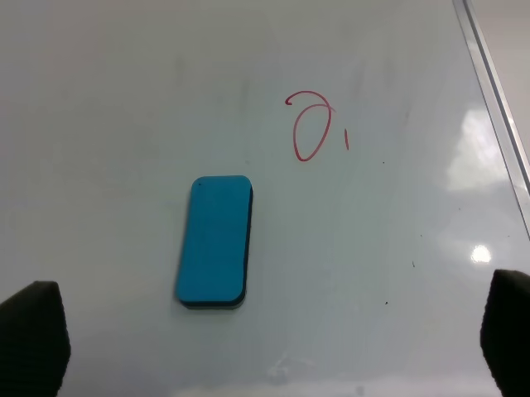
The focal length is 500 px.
How far is the red notes at pixel (311, 124) laterally from where the fingertips are? [cm] Use signs: + is left. -4.2
How far must the jaws travel forward to reach the level of the eraser at pixel (214, 240)? [cm] 25.3
Compared with the jaws, is the eraser at pixel (214, 240) on the left or the right? left
Forward gap along the approach axis between gripper tips and the red notes at pixel (311, 124)? [cm] 35.5
